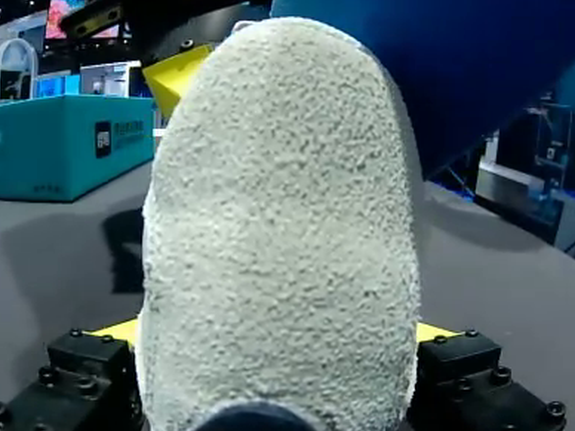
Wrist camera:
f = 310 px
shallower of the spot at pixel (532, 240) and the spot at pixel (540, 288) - The spot at pixel (540, 288)
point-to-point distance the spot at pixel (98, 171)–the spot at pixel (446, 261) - 18.4 inches
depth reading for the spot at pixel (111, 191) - 15.8 inches
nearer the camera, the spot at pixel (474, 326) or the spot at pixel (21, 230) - The spot at pixel (474, 326)
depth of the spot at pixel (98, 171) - 16.1 inches
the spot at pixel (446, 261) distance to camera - 10.1 inches
